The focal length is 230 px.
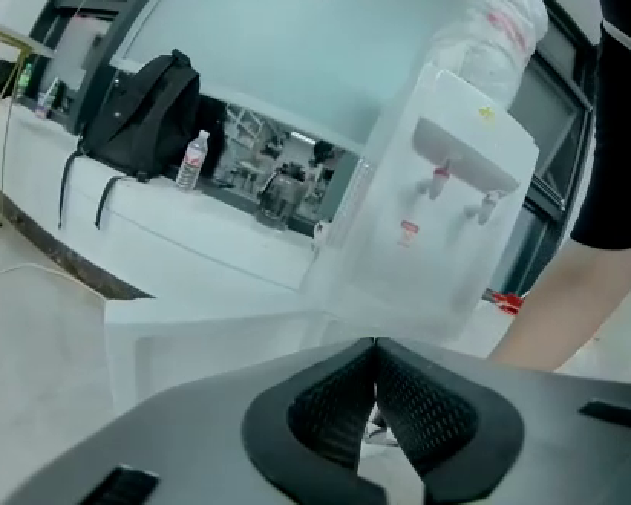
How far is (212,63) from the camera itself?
2.878ft

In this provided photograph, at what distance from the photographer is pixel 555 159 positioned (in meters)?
0.957

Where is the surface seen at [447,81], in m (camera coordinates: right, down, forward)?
(0.215, -0.297, 0.289)

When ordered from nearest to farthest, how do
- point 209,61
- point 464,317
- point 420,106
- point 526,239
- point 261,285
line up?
point 420,106, point 464,317, point 261,285, point 209,61, point 526,239

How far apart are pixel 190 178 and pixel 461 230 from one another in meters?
0.952

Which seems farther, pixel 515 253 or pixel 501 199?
pixel 515 253

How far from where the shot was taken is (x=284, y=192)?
0.821 m

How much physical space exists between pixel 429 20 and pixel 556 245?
156.2cm

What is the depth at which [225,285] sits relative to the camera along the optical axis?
2.373 ft

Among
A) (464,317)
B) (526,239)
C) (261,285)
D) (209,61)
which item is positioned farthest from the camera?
(526,239)

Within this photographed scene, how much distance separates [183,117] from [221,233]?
55.2 centimetres

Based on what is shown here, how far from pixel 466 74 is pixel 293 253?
2.187ft

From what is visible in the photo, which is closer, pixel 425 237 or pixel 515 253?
pixel 425 237

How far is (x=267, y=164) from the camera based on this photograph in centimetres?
107.6

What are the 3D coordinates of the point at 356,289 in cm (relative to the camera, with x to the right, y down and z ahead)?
(7.0, 6.7, 40.4)

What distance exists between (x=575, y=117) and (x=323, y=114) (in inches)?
71.46

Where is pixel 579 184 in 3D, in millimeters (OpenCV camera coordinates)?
(1654, -405, 823)

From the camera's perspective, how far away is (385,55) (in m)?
0.838

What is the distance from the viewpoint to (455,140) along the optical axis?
1.049 ft

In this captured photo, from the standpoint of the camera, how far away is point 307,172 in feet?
3.550

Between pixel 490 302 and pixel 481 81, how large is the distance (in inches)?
30.79

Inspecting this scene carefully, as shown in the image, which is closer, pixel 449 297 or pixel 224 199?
pixel 449 297

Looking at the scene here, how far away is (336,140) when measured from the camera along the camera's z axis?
3.207 ft
